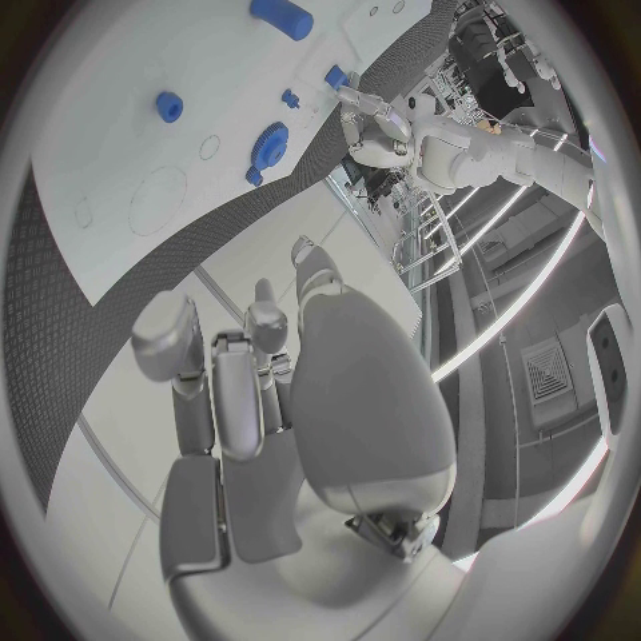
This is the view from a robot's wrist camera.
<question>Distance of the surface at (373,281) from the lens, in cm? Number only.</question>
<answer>122.5</answer>
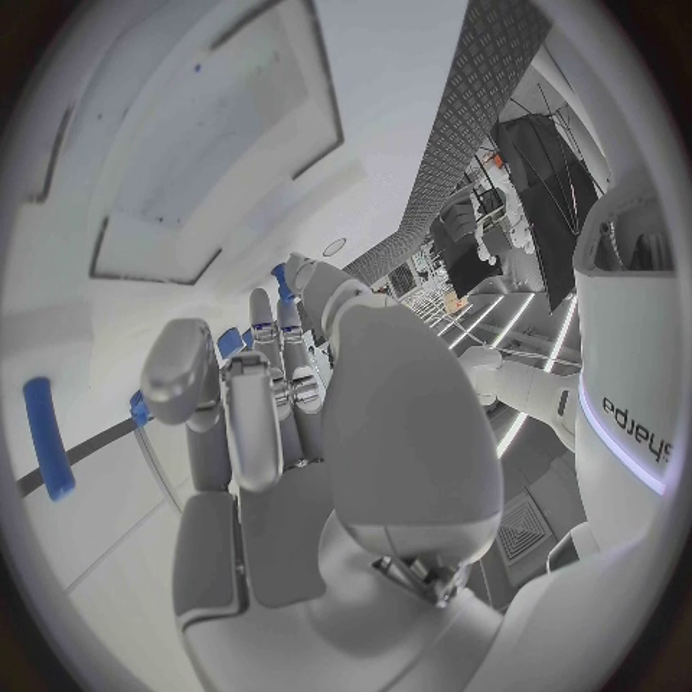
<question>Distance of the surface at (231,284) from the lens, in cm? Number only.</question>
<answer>9.8</answer>
